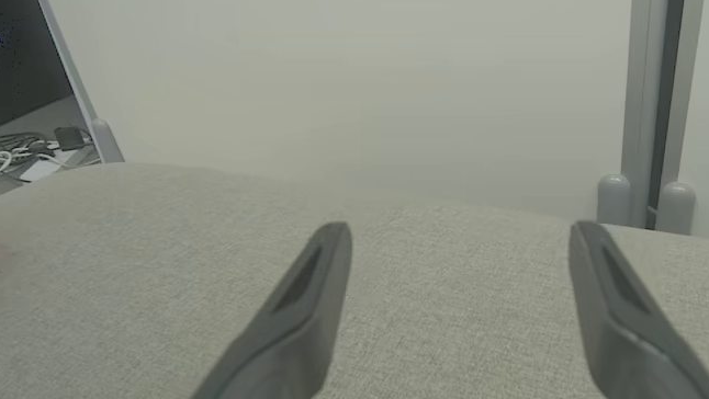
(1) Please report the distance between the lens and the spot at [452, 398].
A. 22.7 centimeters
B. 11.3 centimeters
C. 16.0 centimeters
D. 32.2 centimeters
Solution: A
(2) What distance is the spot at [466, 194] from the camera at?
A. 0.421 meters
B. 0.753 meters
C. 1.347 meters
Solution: B
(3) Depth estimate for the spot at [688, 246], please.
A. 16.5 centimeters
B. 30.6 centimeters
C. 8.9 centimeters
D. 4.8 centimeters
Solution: B
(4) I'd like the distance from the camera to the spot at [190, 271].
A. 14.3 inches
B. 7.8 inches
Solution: A
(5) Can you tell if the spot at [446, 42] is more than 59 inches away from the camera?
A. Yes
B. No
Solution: B
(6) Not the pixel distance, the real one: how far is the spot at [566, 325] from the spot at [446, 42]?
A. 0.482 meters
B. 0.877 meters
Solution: A
